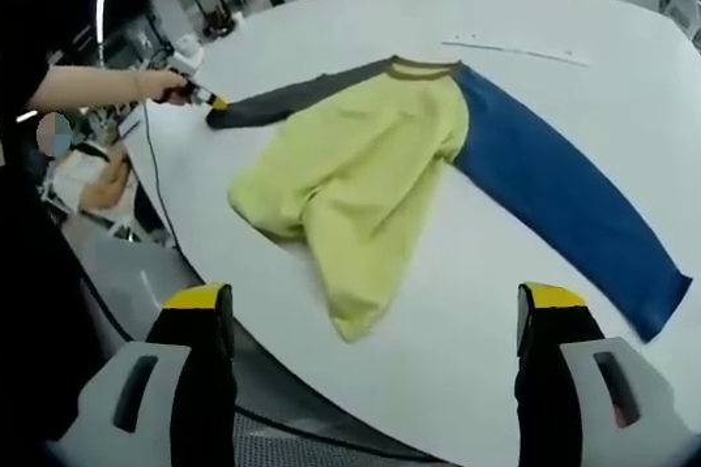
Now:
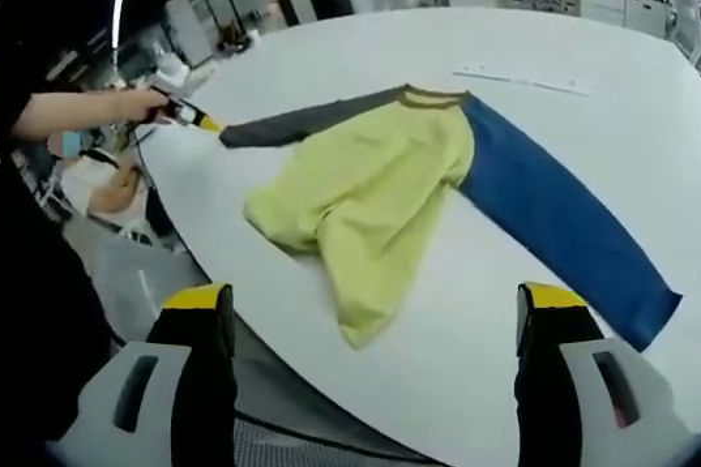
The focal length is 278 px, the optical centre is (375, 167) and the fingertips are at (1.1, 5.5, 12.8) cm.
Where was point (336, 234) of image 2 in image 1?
[322, 217]
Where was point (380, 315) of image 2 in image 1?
[374, 306]
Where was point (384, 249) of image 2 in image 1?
[375, 231]
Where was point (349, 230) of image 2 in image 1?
[336, 213]
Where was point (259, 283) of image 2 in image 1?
[247, 275]
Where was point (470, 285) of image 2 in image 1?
[468, 267]
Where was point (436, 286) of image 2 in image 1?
[433, 270]
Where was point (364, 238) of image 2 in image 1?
[353, 220]
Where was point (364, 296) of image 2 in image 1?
[355, 285]
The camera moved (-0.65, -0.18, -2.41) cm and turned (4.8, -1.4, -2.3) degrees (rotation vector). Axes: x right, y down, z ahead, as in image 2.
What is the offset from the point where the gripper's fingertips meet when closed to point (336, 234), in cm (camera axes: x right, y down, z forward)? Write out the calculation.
Same point in image 1: (322, 217)
Lens distortion: small
With the camera's turn undone = (322, 217) rotated by (-4.8, 1.4, 2.3) degrees = (326, 239)
Shift in x = 326 − 336 = -10 px
Pixels from centre = 326 − 375 = -49 px
Depth = (focal length × move right − pixels from centre × move ahead) ÷ shift = (278 × (-0.65) − (-49) × (-2.41)) ÷ (-10) = (-180.7 − 118.09) ÷ (-10) = -298.79 ÷ (-10) = 29.9 cm
Right of the camera ≈ -4.3 cm
Down from the camera ≈ 7.4 cm
From the fingertips = (right, down, depth) − fingertips = (-4.3, 7.4, 29.9) − (1.1, 5.5, 12.8) = (-5.4, 1.9, 17.1) cm
Between the fingers? no
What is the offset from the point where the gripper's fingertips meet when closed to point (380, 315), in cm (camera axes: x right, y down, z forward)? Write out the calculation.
Same point in image 1: (374, 306)
Lens distortion: too large to triangulate
Depth by eye ≈ 23.9 cm
Right of the camera ≈ 0.6 cm
Down from the camera ≈ 14.3 cm
From the fingertips = (right, down, depth) − fingertips = (0.6, 14.3, 23.9) − (1.1, 5.5, 12.8) = (-0.5, 8.8, 11.1) cm
Between the fingers? no
